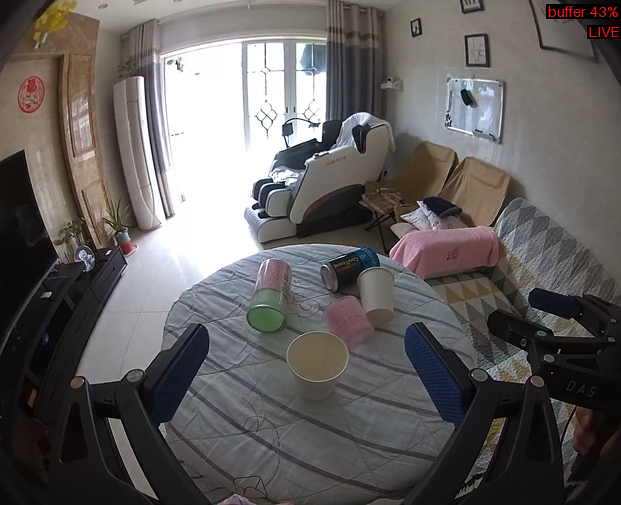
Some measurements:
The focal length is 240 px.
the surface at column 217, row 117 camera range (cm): 240.7
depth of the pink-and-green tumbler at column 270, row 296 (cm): 36.9
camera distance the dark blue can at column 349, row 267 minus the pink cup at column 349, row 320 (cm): 10.0
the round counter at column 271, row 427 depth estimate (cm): 24.6
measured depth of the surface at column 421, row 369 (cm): 8.7
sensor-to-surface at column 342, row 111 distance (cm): 219.5
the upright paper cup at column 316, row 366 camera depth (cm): 26.7
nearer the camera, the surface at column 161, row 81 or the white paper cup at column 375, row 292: white paper cup at column 375, row 292
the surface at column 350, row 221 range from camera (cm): 211.4
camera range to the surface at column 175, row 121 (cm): 231.0
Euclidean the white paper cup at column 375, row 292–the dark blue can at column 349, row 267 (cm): 7.6
